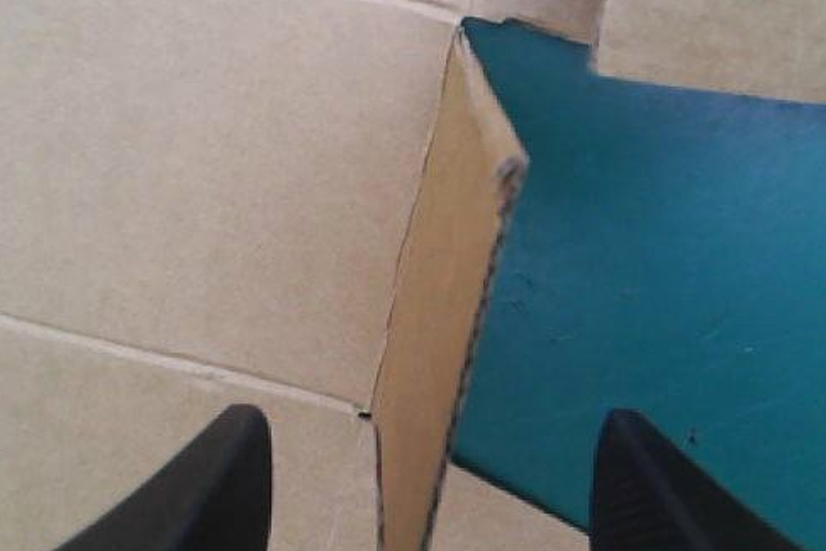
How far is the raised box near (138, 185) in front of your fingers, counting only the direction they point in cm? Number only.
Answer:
8.9
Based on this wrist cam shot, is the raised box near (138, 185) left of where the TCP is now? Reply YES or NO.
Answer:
YES
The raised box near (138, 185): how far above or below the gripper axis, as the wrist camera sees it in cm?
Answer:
up 1.6
